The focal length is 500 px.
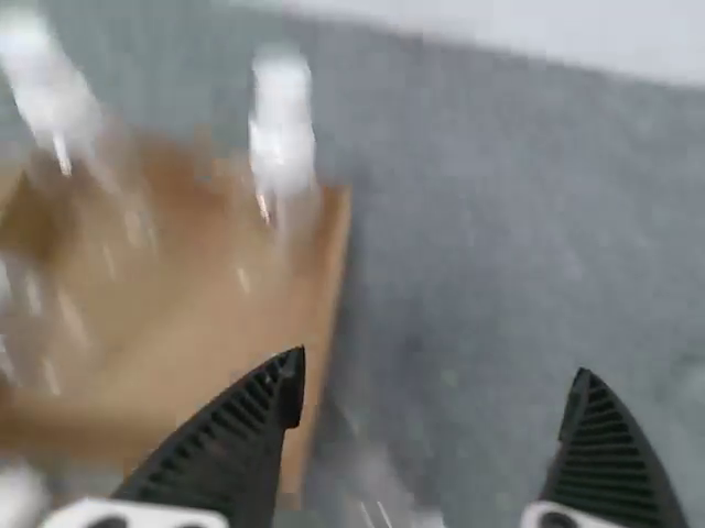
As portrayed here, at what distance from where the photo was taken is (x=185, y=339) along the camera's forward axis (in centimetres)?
28.2

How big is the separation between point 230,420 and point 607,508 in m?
0.067

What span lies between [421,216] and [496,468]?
154 millimetres

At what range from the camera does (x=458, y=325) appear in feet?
0.944

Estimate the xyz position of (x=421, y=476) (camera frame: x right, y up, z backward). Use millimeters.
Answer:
(30, -108, -253)

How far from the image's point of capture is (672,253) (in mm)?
342

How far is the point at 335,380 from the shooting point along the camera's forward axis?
0.261 metres

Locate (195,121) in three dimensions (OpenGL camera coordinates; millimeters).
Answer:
(-125, 107, -372)

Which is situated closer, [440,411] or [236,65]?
[440,411]

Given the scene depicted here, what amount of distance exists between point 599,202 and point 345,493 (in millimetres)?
262

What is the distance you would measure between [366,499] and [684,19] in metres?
0.448

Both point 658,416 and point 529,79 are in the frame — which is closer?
point 658,416

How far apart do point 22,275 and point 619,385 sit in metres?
0.344

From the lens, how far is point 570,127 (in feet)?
1.269

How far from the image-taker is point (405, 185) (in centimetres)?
33.1

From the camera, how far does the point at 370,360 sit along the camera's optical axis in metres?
0.269

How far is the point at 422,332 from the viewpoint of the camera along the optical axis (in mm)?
281

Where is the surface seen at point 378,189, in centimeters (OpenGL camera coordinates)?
(1.0, 4.9, -32.5)

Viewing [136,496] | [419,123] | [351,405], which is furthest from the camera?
[419,123]

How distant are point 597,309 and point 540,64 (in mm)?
218

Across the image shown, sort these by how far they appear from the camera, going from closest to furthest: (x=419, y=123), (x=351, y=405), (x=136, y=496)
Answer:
(x=136, y=496)
(x=351, y=405)
(x=419, y=123)

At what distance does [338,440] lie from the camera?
251 mm
